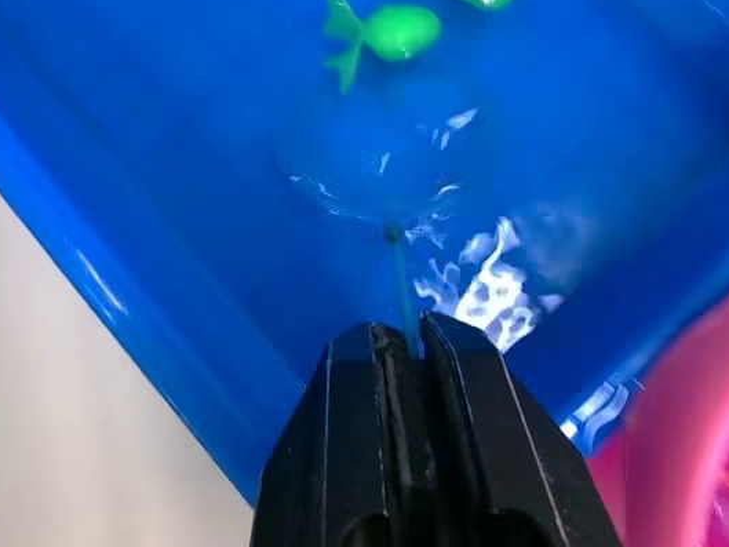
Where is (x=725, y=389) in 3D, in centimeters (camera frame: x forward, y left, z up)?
(9.4, -6.3, -2.0)

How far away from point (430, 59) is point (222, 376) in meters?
0.124

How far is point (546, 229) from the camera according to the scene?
172 mm

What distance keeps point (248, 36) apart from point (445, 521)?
16.9 centimetres

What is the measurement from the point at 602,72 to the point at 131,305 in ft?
0.545

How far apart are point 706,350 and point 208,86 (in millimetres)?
161

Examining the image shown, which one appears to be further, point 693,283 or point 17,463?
point 17,463

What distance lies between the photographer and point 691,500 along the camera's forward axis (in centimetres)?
8.9

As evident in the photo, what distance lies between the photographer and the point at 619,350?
11.2cm

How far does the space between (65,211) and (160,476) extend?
0.118 metres

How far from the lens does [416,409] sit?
0.070 meters

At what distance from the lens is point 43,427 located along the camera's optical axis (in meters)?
0.194

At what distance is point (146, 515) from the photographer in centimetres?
18.9

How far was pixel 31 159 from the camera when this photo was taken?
10.9 cm

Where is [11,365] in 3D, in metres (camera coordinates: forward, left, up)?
(0.197, 0.130, -0.034)

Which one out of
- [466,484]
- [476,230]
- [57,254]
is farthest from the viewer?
[476,230]

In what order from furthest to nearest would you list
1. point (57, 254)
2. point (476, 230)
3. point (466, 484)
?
point (476, 230) > point (57, 254) > point (466, 484)

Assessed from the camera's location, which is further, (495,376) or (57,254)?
(57,254)

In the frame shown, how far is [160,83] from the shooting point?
7.22 inches

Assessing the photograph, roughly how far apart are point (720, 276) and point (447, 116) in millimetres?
92

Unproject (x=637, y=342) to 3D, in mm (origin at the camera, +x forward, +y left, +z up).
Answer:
(110, -56, -14)

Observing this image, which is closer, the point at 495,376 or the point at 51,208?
the point at 495,376

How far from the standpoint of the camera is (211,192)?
173 mm
